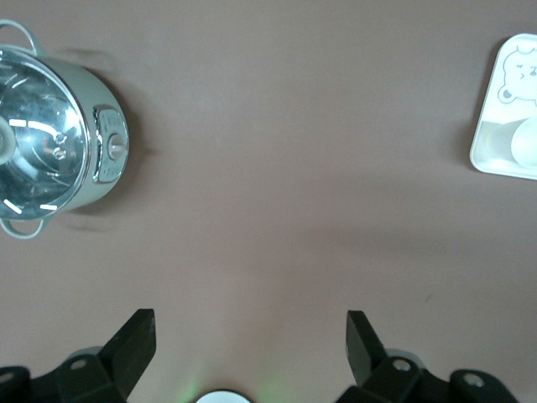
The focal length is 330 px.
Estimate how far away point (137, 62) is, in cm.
55.3
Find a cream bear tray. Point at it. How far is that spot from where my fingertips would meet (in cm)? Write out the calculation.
Where the fingertips would meet: at (250, 328), depth ≈ 16.4 cm
Cream bear tray: at (504, 147), depth ≈ 49.9 cm
Ahead = object depth - fingertip depth = 49.9 - 16.4 = 33.5 cm
Right of the fingertips ≈ 37.2 cm
Down from the fingertips ≈ -15.2 cm
Straight-line distance = sqrt(ahead^2 + right^2 + down^2) = sqrt(33.5^2 + 37.2^2 + (-15.2)^2) = 52.3 cm
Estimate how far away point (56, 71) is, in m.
0.438
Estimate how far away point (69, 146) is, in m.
0.528
